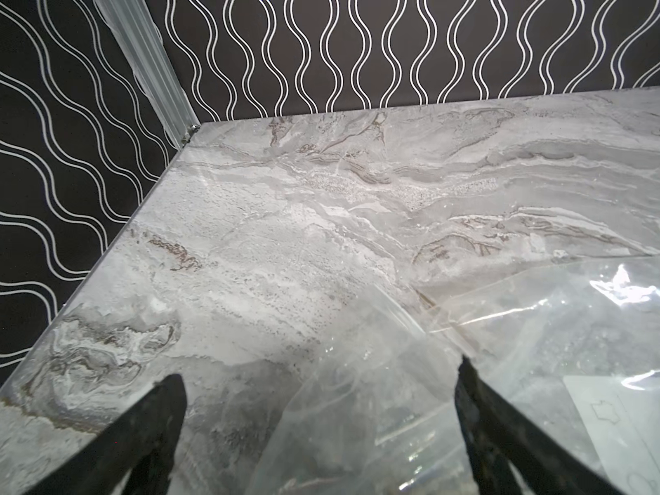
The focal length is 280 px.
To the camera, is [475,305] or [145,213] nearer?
[475,305]

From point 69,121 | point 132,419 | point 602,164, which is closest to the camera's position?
point 132,419

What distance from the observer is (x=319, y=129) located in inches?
13.90

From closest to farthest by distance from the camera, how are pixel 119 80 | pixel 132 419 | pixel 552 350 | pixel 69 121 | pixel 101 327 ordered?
pixel 132 419, pixel 552 350, pixel 101 327, pixel 69 121, pixel 119 80

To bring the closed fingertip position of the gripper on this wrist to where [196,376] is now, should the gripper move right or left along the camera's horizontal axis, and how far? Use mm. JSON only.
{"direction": "left", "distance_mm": 81}

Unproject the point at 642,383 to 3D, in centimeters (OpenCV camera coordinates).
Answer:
(16.1, 6.5, 15.3)

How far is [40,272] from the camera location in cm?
25.8

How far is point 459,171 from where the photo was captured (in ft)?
0.891

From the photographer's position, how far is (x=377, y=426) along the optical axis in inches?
5.99

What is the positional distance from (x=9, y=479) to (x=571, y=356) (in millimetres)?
316

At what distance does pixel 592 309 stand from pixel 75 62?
50.7 cm

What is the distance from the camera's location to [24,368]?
0.627ft

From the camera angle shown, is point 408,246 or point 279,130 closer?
point 408,246

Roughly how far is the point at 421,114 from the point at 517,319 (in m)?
0.262

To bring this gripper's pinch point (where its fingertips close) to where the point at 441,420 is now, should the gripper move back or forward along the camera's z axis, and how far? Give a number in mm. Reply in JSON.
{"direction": "forward", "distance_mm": 54}

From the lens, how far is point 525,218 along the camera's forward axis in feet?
0.747

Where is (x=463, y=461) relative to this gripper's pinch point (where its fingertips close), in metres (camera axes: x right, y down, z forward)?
(0.067, 0.050, 0.044)

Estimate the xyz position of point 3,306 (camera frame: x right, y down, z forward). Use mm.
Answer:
(-281, 48, 232)

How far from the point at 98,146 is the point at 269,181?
214mm

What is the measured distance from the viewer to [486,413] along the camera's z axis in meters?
0.082

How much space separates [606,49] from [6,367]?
0.715 meters

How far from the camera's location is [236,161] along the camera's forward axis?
32.6 cm

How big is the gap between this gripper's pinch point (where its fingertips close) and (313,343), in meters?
0.087

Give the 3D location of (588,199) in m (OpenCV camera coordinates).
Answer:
(0.212, -0.037, 0.232)

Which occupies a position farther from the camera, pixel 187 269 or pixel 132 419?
pixel 187 269

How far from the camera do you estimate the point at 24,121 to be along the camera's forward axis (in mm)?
242

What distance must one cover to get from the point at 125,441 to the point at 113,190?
1.185ft
